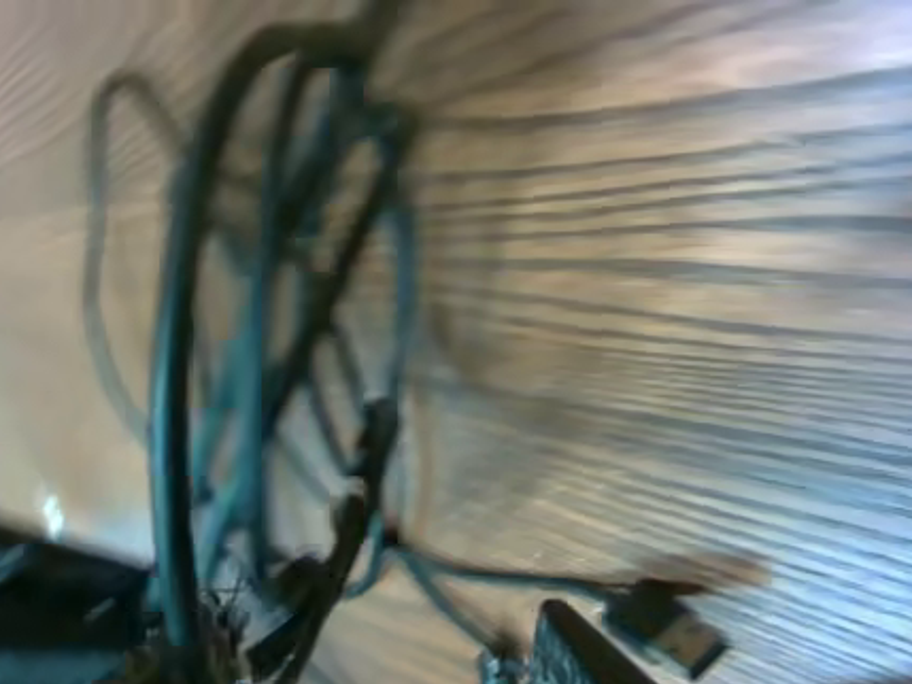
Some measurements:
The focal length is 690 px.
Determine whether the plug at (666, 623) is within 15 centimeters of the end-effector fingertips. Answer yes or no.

yes

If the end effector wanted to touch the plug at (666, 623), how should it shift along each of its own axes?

right by 6.2 centimeters, down by 4.3 centimeters, forward by 4.6 centimeters

